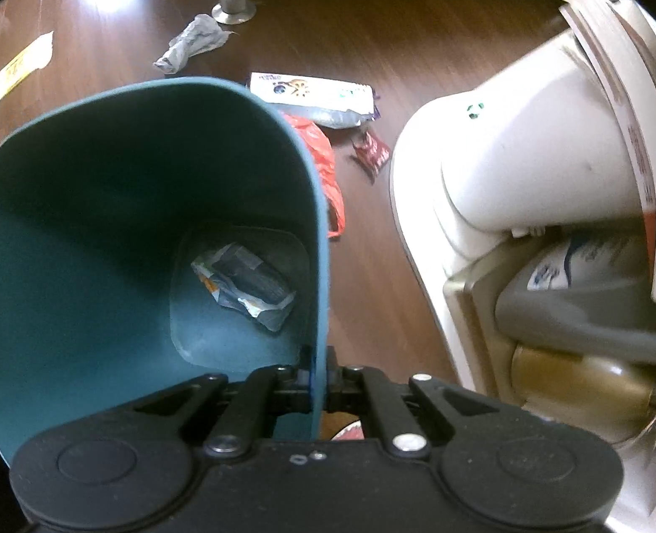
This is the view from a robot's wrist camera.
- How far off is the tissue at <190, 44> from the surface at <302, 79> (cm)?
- About 19.7 centimeters
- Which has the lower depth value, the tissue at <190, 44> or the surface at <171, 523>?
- The surface at <171, 523>
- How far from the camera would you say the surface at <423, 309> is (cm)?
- About 45.5 centimeters
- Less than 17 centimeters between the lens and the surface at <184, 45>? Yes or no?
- No
